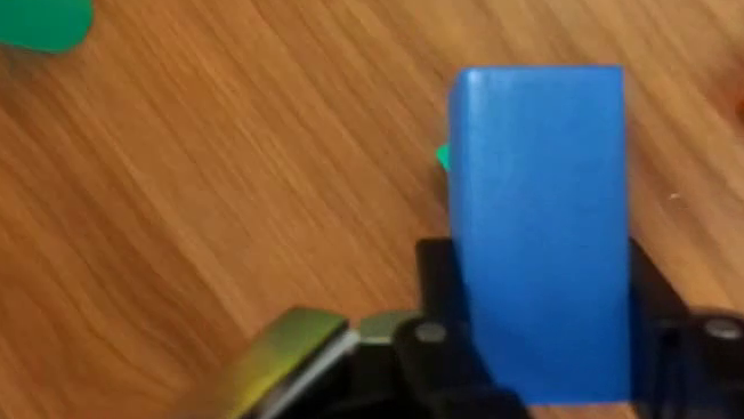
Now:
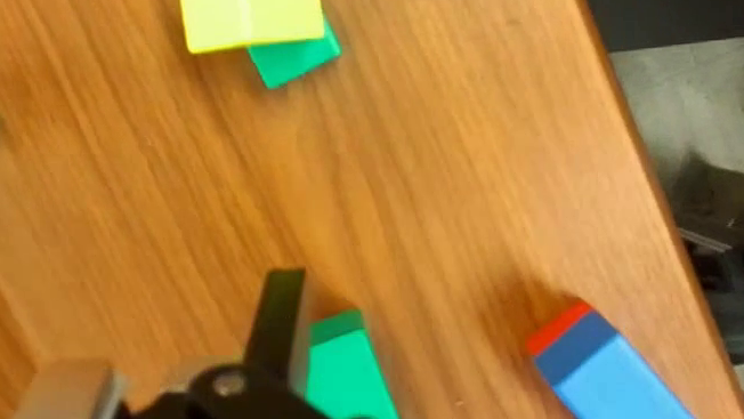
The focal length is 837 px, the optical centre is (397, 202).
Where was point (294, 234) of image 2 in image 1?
[424, 34]
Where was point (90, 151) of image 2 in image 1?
[189, 0]
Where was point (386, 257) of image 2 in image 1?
[536, 34]
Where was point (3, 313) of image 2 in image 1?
[137, 198]
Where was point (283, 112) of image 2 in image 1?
out of view
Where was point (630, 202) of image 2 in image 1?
out of view
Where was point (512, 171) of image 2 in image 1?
out of view
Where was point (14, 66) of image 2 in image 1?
out of view
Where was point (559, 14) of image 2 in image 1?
out of view
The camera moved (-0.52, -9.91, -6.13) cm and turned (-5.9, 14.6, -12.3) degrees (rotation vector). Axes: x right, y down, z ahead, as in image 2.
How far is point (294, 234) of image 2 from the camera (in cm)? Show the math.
Same point in image 1: (424, 34)
Lens distortion: small
Corrected for the turn = (424, 34) rotated by (5.9, -14.6, 12.3) degrees = (254, -75)
Parallax in y = -75 - 234 = -309 px
Pixels from centre = -75 - 202 = -277 px
Depth = (focal length * move down - pixels from centre * move ahead) / parallax = (837 * (-9.91) - (-277) * (-6.13)) / (-309) = (-8294.67 - 1698.01) / (-309) = -9992.68 / (-309) = 32.3 cm
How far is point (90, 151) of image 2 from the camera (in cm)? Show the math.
Same point in image 1: (189, 0)
Lens distortion: small
Corrected for the turn = (189, 0) rotated by (5.9, -14.6, 12.3) degrees = (-2, -189)
Parallax in y = -189 - 151 = -340 px
Pixels from centre = -189 - 202 = -391 px
Depth = (focal length * move down - pixels from centre * move ahead) / parallax = (837 * (-9.91) - (-391) * (-6.13)) / (-340) = (-8294.67 - 2396.83) / (-340) = -10691.5 / (-340) = 31.4 cm
